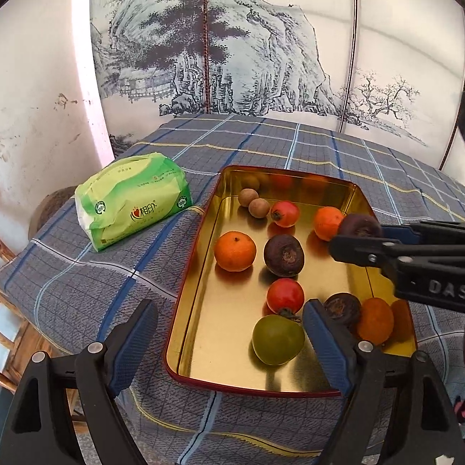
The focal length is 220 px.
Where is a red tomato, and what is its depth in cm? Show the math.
Location: (284, 294)
Edges: (266, 295), (304, 295)
Apparent size = 304 - 266 = 38 px
Real size ≈ 3.1 cm
Depth = focal length · real size / apparent size = 220 · 3.1 / 38 = 17.9 cm
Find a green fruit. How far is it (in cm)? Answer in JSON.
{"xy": [278, 338], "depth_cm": 13.5}
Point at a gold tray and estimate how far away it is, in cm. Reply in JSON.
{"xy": [209, 352], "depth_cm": 15.7}
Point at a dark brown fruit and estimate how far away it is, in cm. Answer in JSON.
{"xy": [282, 249], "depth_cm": 19.5}
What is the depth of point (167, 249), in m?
0.213
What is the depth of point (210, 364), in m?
0.150
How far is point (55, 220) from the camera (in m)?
0.266
